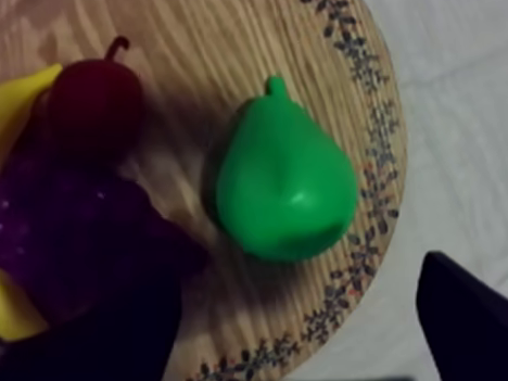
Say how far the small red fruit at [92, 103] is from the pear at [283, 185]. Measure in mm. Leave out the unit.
94
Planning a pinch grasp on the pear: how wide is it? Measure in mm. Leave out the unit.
68
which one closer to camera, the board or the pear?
pear
